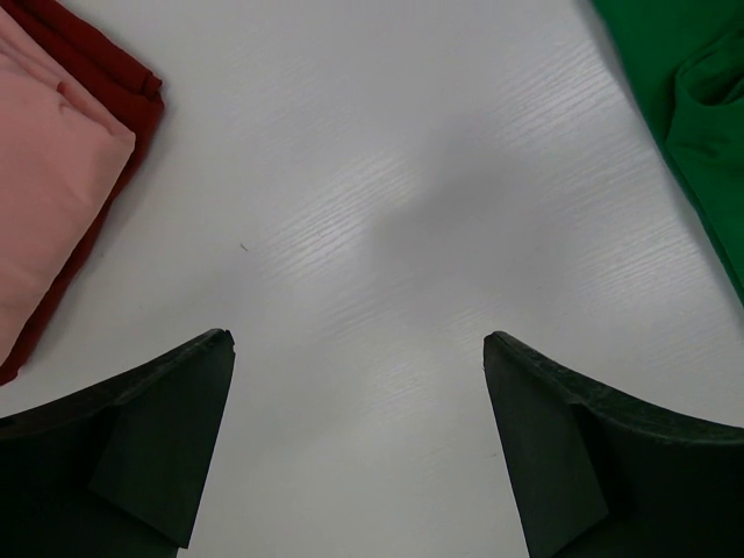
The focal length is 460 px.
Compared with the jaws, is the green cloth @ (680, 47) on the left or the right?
right
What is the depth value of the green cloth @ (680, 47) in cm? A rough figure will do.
25
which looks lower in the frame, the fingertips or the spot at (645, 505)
the spot at (645, 505)
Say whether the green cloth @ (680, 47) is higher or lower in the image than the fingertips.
higher
